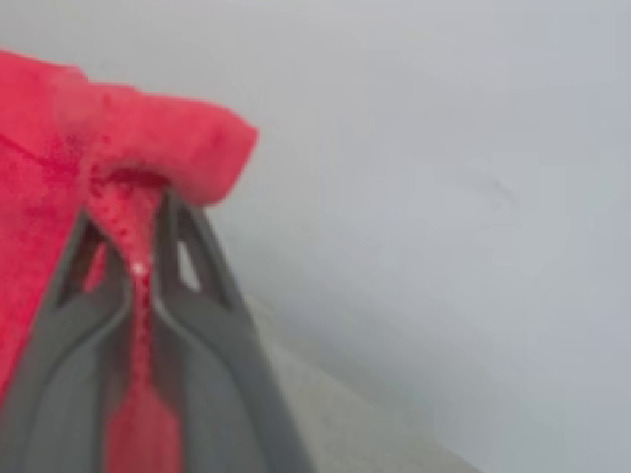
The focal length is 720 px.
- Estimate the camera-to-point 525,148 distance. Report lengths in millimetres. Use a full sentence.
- The range from the camera to point 525,148 is 465 millimeters.
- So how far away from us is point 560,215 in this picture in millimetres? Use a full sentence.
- The estimated depth of point 560,215 from the camera is 495 millimeters.
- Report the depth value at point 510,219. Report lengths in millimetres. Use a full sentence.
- From the viewpoint of this photo, point 510,219 is 507 millimeters away.
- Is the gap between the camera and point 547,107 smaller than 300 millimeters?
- no
